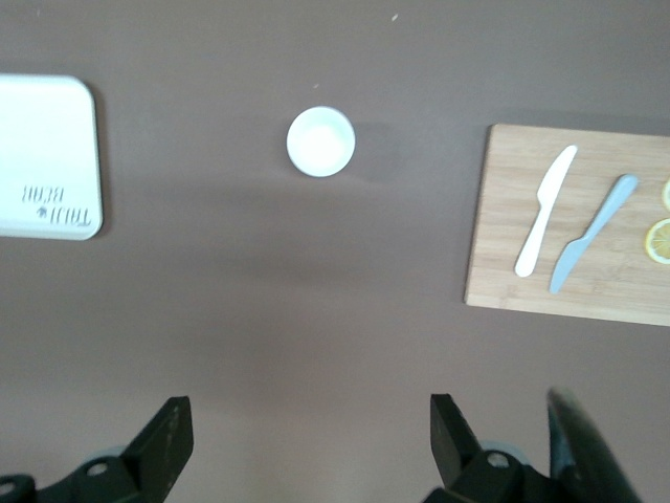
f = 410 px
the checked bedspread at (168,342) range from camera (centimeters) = Checked bedspread not visible
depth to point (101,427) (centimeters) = 65.2
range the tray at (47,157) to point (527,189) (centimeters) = 65.7
